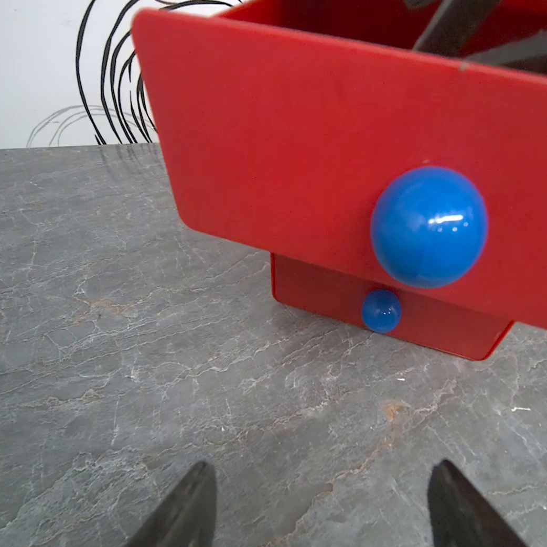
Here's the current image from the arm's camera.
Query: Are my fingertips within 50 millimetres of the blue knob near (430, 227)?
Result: Nope
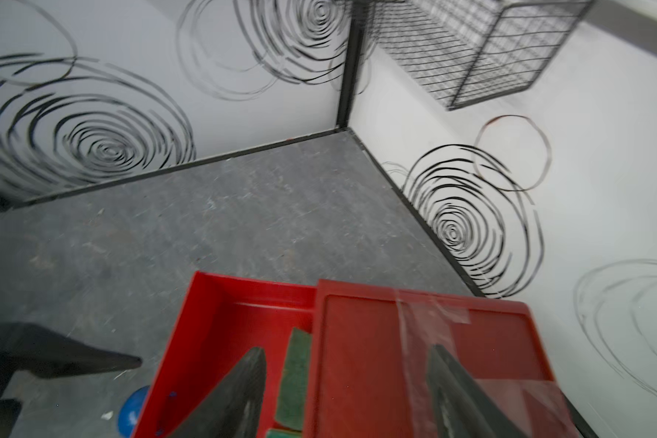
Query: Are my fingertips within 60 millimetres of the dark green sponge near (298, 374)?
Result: Nope
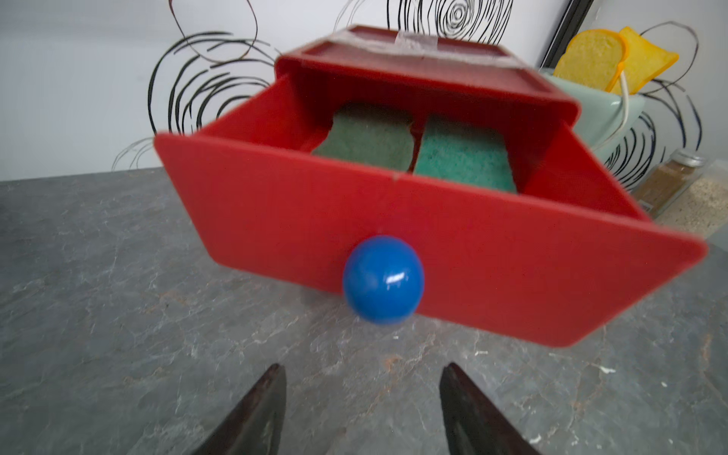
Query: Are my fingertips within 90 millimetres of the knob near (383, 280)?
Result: Yep
